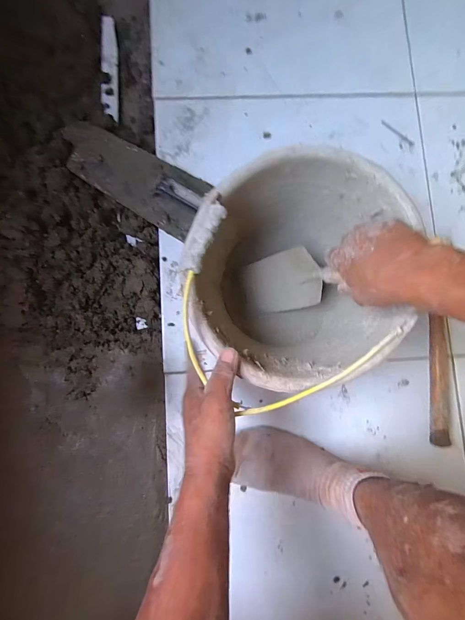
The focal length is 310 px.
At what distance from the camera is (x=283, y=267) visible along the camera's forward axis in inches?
18.61

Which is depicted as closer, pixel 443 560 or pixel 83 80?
pixel 443 560

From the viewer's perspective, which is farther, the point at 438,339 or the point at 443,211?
the point at 443,211

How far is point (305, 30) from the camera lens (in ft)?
2.042

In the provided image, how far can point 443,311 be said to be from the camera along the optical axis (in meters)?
0.255

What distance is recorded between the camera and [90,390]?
51.9 centimetres

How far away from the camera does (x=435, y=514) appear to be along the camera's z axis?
0.785 ft

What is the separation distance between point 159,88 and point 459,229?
616 millimetres

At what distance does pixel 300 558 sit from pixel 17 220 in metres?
0.696

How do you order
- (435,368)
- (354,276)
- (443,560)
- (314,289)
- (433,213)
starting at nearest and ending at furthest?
1. (443,560)
2. (354,276)
3. (314,289)
4. (435,368)
5. (433,213)

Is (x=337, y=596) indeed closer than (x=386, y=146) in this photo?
Yes

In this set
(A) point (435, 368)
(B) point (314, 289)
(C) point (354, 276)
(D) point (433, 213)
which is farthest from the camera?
(D) point (433, 213)

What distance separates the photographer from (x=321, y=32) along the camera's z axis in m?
0.623

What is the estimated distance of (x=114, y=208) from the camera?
1.863ft

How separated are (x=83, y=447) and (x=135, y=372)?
141 millimetres

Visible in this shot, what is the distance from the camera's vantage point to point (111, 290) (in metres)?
0.545

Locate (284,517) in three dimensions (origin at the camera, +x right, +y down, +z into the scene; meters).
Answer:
(0.083, 0.332, 0.502)

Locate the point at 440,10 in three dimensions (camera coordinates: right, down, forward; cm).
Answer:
(42.7, -61.4, 64.2)

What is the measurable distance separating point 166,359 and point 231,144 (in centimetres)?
40.7

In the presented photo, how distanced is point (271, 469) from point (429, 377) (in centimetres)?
30.5

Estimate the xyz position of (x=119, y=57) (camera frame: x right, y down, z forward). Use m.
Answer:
(-0.224, -0.499, 0.620)

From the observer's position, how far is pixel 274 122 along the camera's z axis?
0.583 m

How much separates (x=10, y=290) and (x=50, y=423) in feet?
0.735
